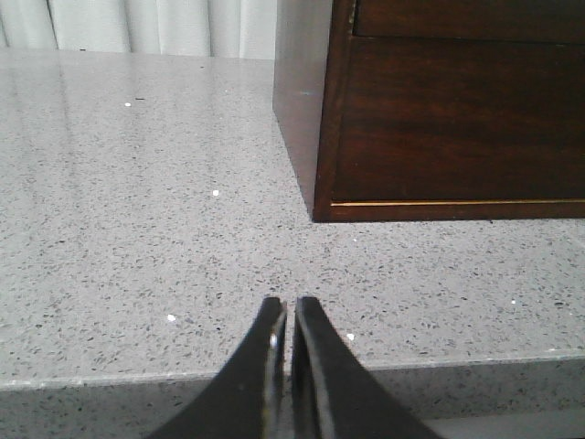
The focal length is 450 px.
For this image, determine the depth of the spot at (359, 112). A rough figure will do.
27 cm

which is nearer, the spot at (195, 25) or the countertop seen at (138, 183)
the countertop seen at (138, 183)

How far off is the spot at (91, 393) from the countertop seen at (138, 183)? A rough figure will do.
19 cm

